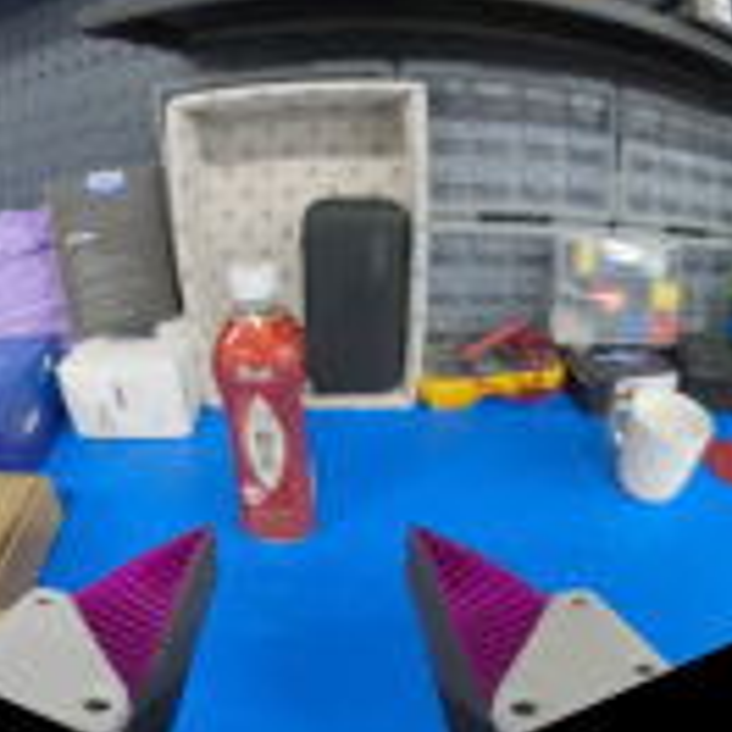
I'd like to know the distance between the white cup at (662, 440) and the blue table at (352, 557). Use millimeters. It comes to 280 mm.
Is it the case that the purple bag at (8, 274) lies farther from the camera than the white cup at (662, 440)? yep
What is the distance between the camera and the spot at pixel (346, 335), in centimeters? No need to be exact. Looks like 52 cm.
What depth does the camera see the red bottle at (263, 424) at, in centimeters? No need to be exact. 31 cm or so.
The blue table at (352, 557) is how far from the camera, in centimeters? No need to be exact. Looks like 37 cm.
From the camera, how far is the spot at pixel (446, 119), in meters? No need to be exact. It's roughly 0.49 m from the lens.
